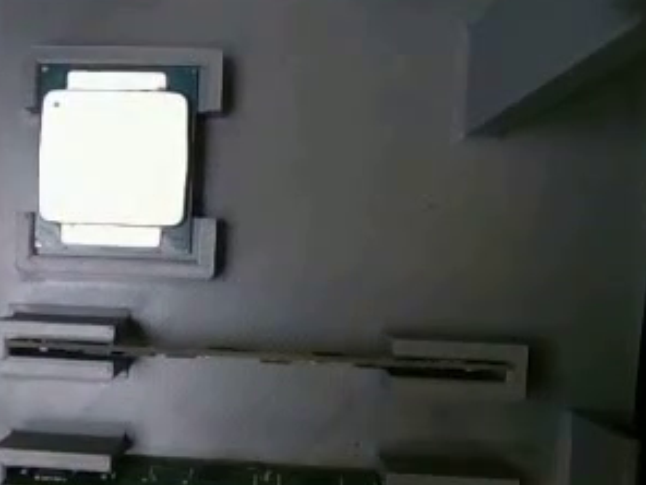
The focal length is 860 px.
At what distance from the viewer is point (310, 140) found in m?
0.252

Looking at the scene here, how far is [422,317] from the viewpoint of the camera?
0.253m

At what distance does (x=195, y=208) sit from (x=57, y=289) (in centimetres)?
4.8

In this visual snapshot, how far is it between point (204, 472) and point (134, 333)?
46mm

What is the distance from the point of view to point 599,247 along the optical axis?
25.5 centimetres

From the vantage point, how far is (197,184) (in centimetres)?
25.0

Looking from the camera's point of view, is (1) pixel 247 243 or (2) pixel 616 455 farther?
(1) pixel 247 243

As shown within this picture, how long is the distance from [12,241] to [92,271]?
3.0 cm

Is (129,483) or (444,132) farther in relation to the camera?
(444,132)

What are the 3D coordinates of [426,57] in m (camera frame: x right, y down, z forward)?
(0.028, -0.052, 0.254)

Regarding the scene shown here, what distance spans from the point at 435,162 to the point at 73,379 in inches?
4.67

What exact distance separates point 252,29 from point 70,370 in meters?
0.110

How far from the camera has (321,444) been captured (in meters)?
0.250

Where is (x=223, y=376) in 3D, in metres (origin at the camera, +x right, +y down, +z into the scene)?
(-0.029, 0.039, 0.250)

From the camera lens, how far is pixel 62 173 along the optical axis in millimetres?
235

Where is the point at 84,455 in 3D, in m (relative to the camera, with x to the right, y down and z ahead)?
(-0.065, 0.058, 0.225)

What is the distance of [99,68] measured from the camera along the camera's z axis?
0.239 meters

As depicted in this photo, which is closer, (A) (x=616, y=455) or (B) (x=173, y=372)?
(A) (x=616, y=455)

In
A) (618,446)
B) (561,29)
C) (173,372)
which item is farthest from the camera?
(173,372)

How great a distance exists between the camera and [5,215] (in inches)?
9.78

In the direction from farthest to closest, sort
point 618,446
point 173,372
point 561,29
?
point 173,372 → point 618,446 → point 561,29

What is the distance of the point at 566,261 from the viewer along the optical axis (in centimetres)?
25.4

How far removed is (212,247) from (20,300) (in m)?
0.062
